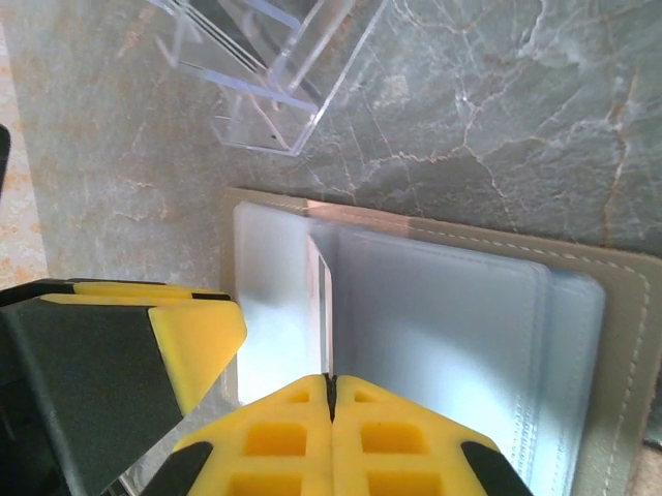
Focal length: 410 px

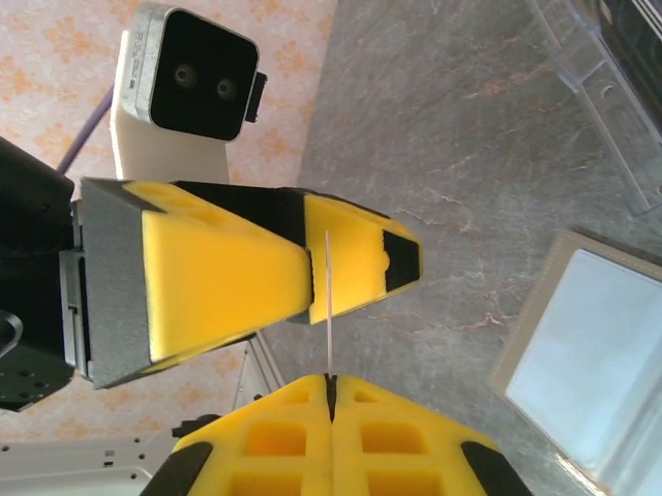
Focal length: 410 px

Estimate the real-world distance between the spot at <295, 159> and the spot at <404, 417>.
25.0 inches.
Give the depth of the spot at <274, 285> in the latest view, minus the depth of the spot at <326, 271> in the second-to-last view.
-1.6 inches.
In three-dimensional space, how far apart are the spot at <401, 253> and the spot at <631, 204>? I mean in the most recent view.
5.1 inches.
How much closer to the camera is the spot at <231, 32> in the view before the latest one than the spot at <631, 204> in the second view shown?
1.3 inches.
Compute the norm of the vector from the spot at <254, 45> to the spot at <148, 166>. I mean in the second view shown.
2.6 inches.
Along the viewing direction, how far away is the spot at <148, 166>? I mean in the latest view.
6.1 inches.
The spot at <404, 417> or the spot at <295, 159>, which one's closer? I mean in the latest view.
The spot at <404, 417>.
